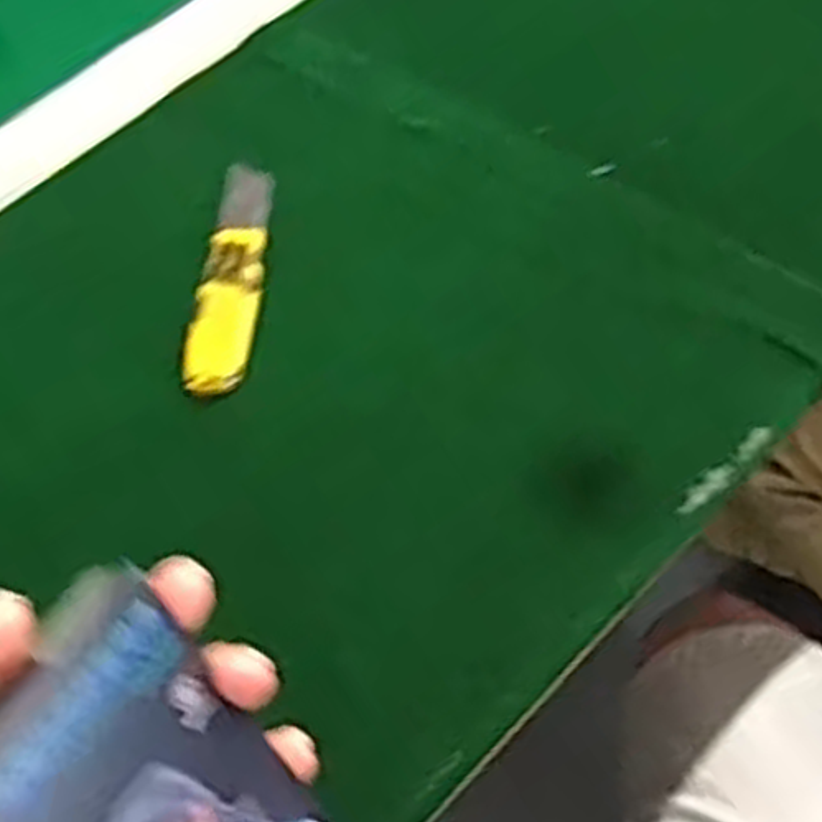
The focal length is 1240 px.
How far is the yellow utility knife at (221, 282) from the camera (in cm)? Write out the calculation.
Edges: (260, 169), (203, 399)
Real size across the line of sight ~ 9.3 cm
Size in pixels = sqrt((260 - 203)**2 + (399 - 169)**2) = 237 px
Distance from the camera = focal length * real size / size in pixels = 1240 * 9.3 / 237 = 48.7 cm
